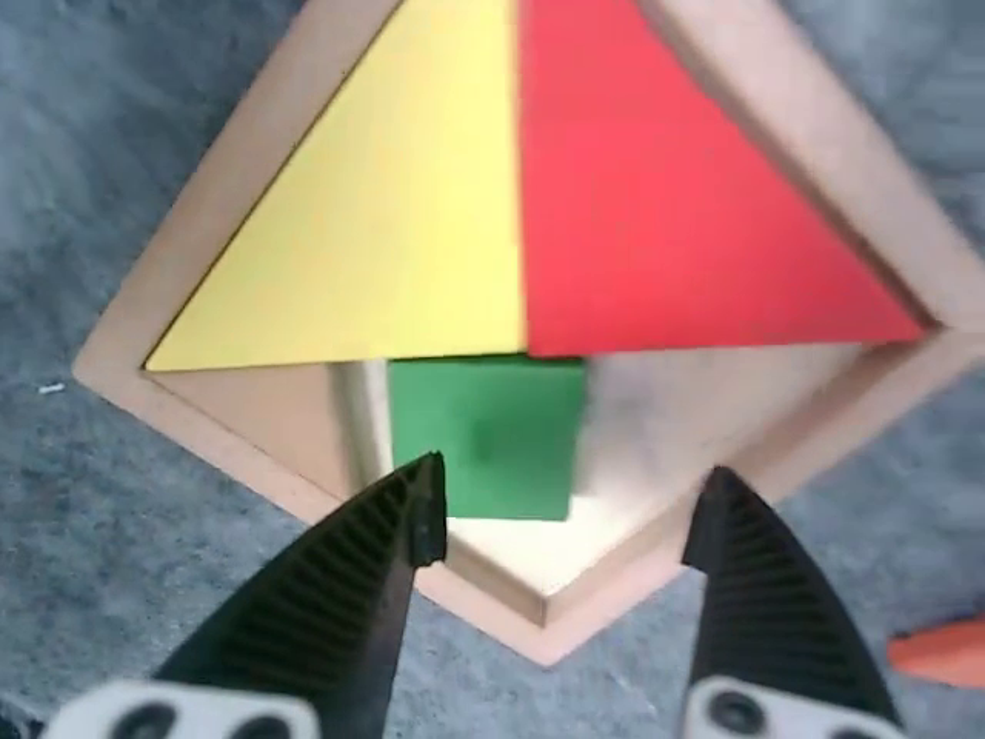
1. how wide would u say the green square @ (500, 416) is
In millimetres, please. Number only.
35
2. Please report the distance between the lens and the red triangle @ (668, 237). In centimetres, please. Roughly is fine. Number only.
11
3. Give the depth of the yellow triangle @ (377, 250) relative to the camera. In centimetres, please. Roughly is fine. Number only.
11
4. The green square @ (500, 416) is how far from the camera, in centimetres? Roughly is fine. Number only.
13
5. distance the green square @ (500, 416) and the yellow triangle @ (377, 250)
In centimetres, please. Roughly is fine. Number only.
4
